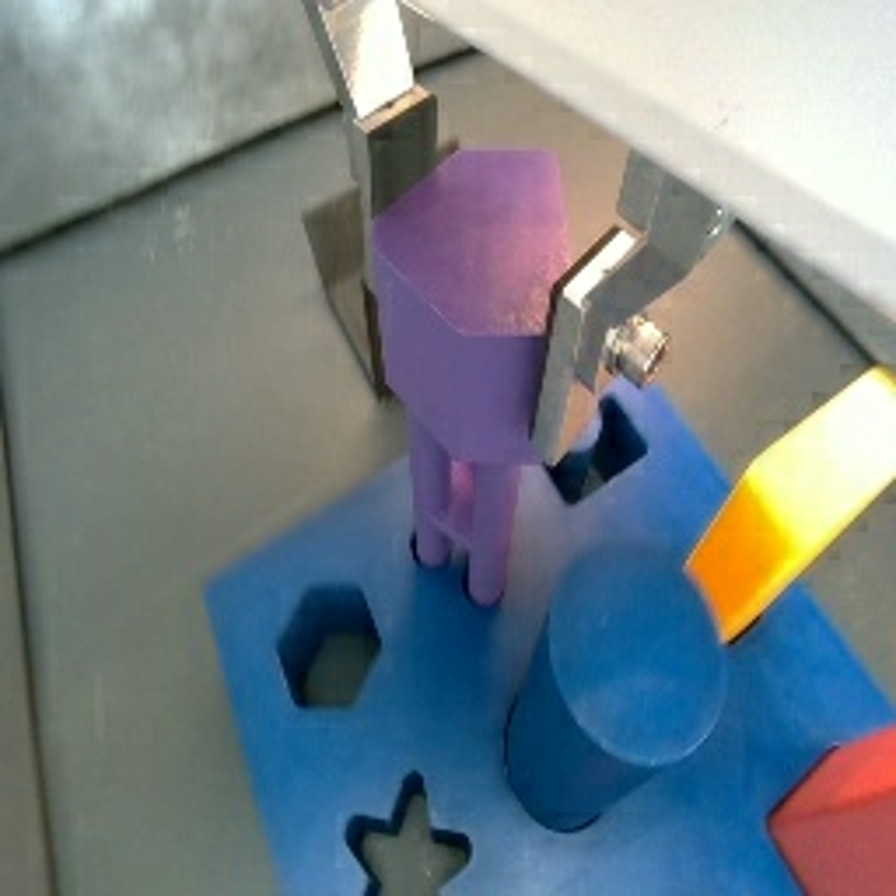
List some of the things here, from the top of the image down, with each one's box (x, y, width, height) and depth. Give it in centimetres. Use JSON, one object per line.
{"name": "yellow block", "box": [686, 368, 210, 272], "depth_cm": 14.2}
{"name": "blue shape sorter board", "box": [206, 385, 686, 511], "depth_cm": 21.7}
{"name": "blue cylinder", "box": [504, 546, 224, 287], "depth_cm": 12.3}
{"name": "red block", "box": [770, 724, 126, 172], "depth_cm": 16.8}

